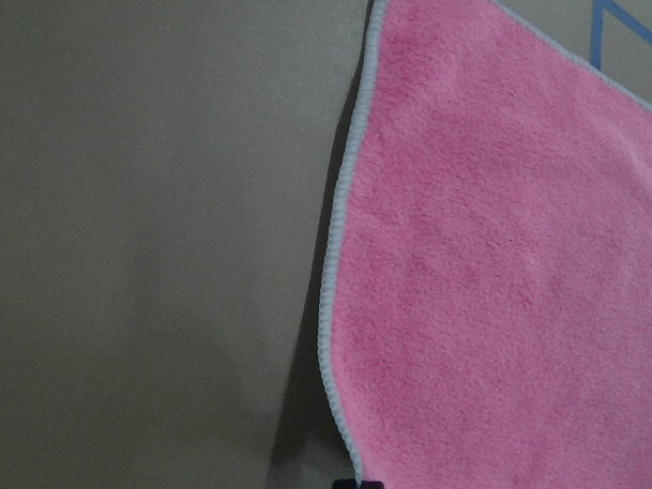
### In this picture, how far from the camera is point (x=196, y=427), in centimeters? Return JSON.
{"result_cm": 16.6}

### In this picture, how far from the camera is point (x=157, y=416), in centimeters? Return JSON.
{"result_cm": 16.1}

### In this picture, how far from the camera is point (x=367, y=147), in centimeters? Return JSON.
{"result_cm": 20.7}

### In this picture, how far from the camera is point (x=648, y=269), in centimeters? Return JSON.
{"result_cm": 28.7}

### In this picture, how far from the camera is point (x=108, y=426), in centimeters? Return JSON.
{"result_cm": 15.3}

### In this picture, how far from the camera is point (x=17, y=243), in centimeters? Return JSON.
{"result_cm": 14.7}

